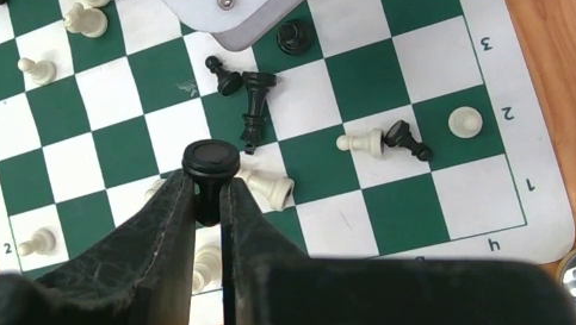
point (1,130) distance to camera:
0.31 m
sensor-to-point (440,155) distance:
0.28 m
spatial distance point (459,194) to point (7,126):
0.27 m
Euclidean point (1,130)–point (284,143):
0.19 m
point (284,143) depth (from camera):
0.29 m
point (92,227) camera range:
0.31 m
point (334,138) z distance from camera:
0.28 m
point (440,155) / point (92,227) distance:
0.21 m
